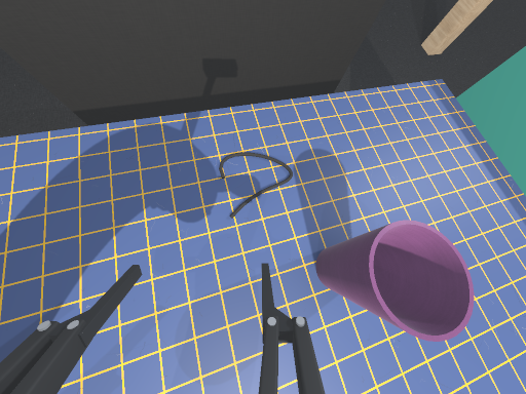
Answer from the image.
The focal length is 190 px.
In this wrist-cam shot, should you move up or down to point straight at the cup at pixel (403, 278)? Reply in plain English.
Go down.
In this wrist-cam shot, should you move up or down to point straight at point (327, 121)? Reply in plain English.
Go up.
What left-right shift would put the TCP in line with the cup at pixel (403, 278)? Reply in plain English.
17.1 cm to the right.
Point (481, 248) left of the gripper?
No.
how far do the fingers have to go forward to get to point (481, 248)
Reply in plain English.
9.5 cm ahead.
